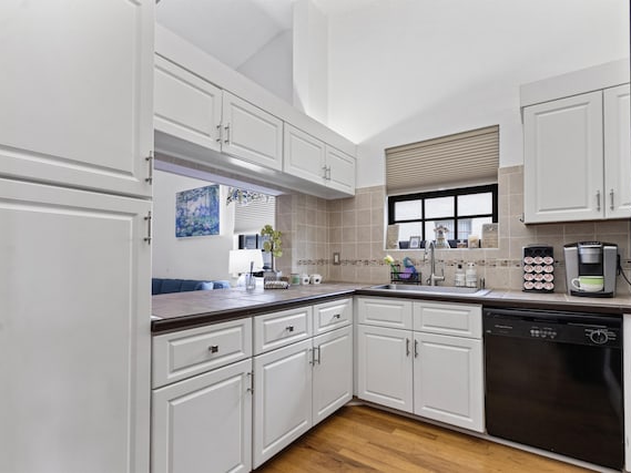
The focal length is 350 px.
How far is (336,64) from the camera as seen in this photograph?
140 inches

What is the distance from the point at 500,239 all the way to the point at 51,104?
275cm

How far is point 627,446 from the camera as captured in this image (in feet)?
5.51

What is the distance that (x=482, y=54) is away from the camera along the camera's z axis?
2794mm

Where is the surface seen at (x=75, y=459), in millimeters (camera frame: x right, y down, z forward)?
(-722, 672, 1047)

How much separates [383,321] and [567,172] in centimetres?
150

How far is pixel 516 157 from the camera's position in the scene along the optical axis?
102 inches

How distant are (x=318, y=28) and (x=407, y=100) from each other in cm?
122

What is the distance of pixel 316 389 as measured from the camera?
6.95 ft

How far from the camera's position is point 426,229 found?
123 inches

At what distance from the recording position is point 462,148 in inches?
112

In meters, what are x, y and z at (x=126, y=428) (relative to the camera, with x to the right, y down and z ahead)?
(-0.64, 0.65, 1.18)

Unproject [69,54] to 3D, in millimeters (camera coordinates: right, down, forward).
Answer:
(-739, -546, 1043)

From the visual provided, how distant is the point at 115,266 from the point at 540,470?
7.36 feet

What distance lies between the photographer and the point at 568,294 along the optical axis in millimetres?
2181

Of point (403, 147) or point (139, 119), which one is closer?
point (139, 119)

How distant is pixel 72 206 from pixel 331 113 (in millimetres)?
2939

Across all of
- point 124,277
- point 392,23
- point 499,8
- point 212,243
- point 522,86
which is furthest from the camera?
point 212,243

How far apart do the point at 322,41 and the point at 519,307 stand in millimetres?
3044

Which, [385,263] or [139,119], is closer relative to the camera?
[139,119]

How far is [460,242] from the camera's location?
9.44ft

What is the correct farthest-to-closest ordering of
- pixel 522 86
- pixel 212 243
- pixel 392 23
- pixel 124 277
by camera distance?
pixel 212 243, pixel 392 23, pixel 522 86, pixel 124 277
